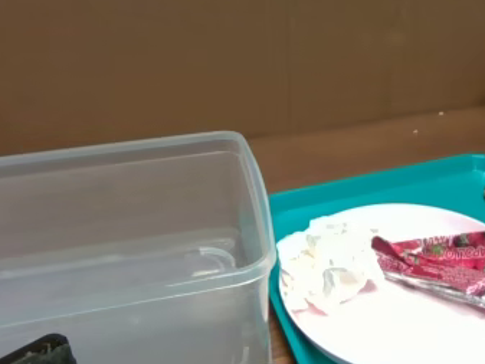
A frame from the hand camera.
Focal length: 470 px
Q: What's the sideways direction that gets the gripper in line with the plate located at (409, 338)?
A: right
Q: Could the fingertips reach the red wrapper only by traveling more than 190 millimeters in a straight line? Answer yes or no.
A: yes
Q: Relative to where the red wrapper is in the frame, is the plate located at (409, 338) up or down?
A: down
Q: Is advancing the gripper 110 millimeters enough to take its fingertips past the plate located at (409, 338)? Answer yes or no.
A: no
